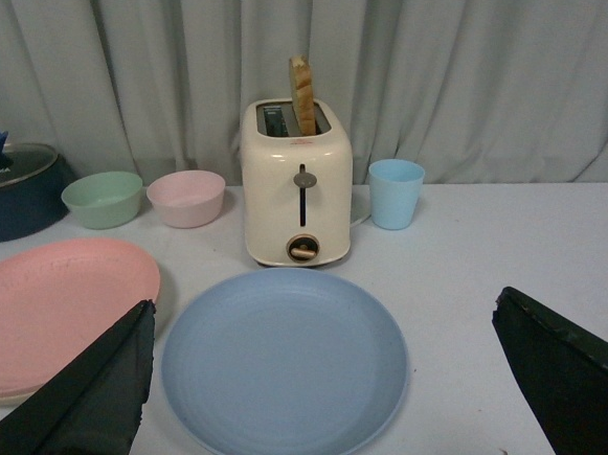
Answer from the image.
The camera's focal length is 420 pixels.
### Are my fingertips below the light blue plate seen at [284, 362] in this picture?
No.

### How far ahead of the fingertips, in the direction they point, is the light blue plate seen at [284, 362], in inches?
About 7.7 inches.

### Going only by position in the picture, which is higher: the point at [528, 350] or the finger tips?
The finger tips.

